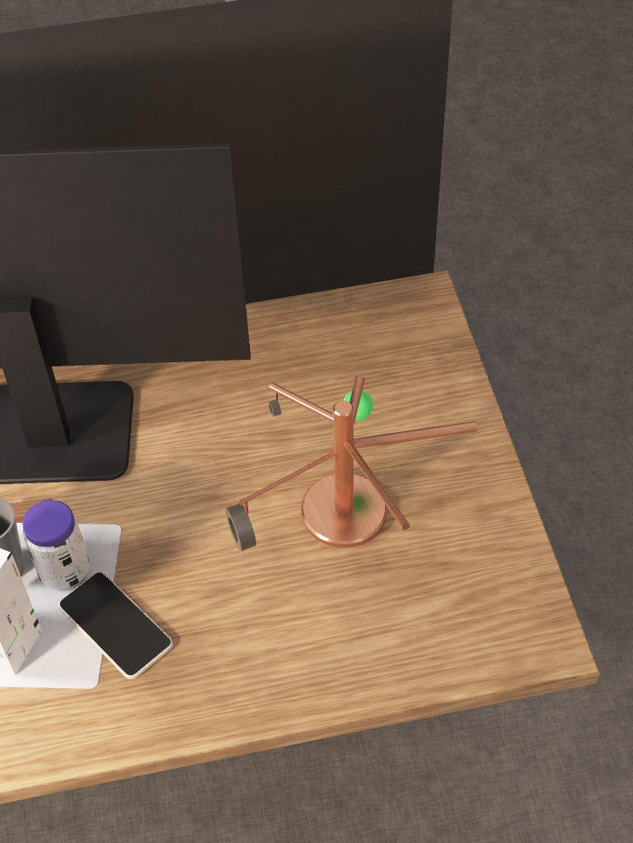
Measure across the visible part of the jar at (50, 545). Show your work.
Actual span ≈ 6.5 cm
Edge pixels: (29, 552), (81, 535)
Span in the image = √((81 − 29)² + (552 − 535)²) = 55 px
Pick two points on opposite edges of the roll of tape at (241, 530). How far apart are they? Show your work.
Actual span ≈ 5.3 cm
Edge pixels: (233, 505), (248, 548)
Span in the image = √((248 − 233)² + (548 − 505)²) = 46 px
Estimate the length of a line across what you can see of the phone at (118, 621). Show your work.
Actual span ≈ 7.2 cm
Edge pixels: (94, 645), (136, 604)
Span in the image = √((136 − 94)² + (645 − 604)²) = 59 px
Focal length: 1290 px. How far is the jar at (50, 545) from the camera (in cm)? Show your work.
Distance = focal length × actual span / span in the image = 1290 × 6.5 / 55 = 152.5 cm
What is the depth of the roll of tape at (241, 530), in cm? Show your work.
Distance = focal length × actual span / span in the image = 1290 × 5.3 / 46 = 148.6 cm
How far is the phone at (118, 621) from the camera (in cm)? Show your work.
Distance = focal length × actual span / span in the image = 1290 × 7.2 / 59 = 157.4 cm
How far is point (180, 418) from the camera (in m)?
1.80
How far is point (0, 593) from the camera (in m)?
1.46
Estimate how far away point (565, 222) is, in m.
3.23
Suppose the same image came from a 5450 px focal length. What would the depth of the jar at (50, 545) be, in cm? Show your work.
Distance = focal length × actual span / span in the image = 5450 × 6.5 / 55 = 644.1 cm
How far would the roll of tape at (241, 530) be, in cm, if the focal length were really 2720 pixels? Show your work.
Distance = focal length × actual span / span in the image = 2720 × 5.3 / 46 = 313.4 cm
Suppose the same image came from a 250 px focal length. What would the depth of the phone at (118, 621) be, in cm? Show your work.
Distance = focal length × actual span / span in the image = 250 × 7.2 / 59 = 30.5 cm
